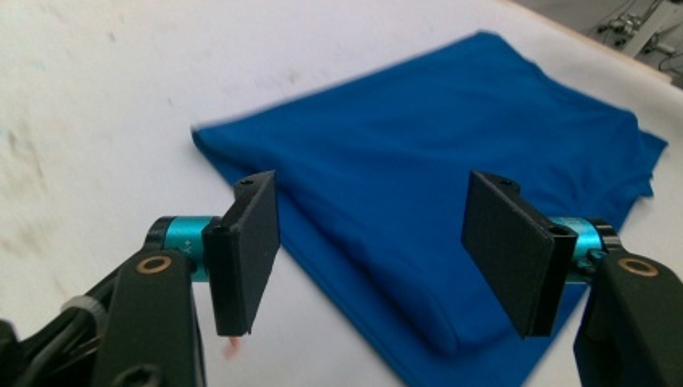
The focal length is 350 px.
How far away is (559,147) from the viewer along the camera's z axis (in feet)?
0.944

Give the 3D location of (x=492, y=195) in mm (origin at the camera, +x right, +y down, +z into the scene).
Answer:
(41, 1, 94)

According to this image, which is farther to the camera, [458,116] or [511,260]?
[458,116]

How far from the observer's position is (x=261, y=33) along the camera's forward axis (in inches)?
13.01

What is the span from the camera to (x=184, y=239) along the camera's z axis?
8.0 centimetres

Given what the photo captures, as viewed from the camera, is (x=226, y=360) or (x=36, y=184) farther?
(x=36, y=184)

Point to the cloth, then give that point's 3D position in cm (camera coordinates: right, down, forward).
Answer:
(451,136), at (8.5, -4.4, 27.0)

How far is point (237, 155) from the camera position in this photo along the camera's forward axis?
0.210 m

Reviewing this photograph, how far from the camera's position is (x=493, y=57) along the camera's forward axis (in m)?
0.371

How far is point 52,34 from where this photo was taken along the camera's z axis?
26.9cm

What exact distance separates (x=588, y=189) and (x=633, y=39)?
110.05 inches

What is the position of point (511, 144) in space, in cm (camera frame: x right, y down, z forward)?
(13.6, -4.0, 28.0)

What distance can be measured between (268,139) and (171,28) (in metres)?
0.170

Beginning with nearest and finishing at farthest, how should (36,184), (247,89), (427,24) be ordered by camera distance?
1. (36,184)
2. (247,89)
3. (427,24)

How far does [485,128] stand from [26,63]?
13.45 inches

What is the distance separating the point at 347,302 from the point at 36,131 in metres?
0.205

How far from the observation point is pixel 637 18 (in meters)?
2.498

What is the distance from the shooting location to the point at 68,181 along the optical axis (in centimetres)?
18.4
